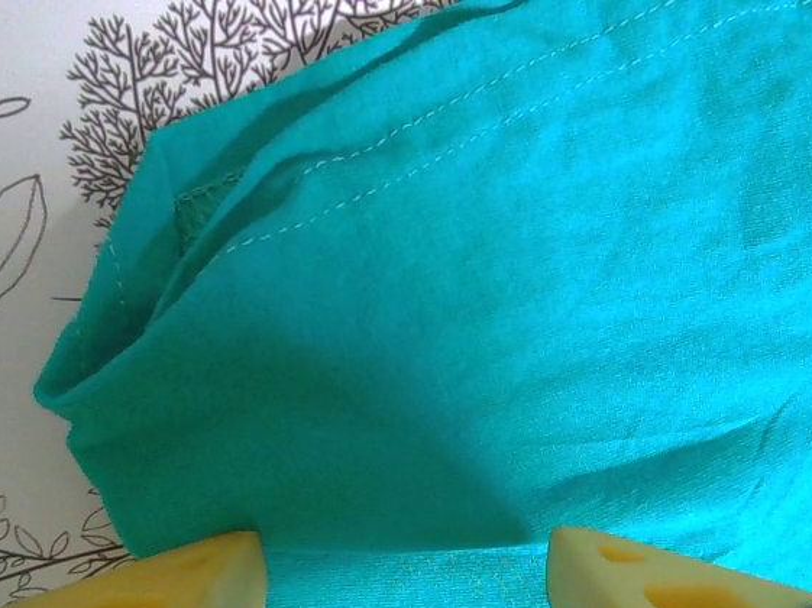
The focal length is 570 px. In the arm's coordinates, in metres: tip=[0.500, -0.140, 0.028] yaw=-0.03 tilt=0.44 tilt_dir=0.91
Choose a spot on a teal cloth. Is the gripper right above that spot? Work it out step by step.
Teal cloth: at (500, 278)
Going straight down, the gripper lands at: (400, 547)
Gap right in the image ≈ 0.018 m
Gap up in the image ≈ 0.046 m
Image right, in the arm's axes = (cos(yaw), sin(yaw)) = (cos(-0.03), sin(-0.03)) = (1.000, -0.030)
Image up, in the arm's axes = (-sin(yaw), cos(yaw)) = (0.030, 1.000)
Move = gap right × image right + gap up × image up = 0.018 × (1.000, -0.030) + 0.046 × (0.030, 1.000) = (0.019, 0.045) m
Target = tip + move = (0.500, -0.140) + (0.019, 0.045) = (0.519, -0.095) m
Distance to move = √(0.019² + 0.045²) = 0.049 m
Lined up (within 0.02 m)? 0.049 ≥ 0.02, so no
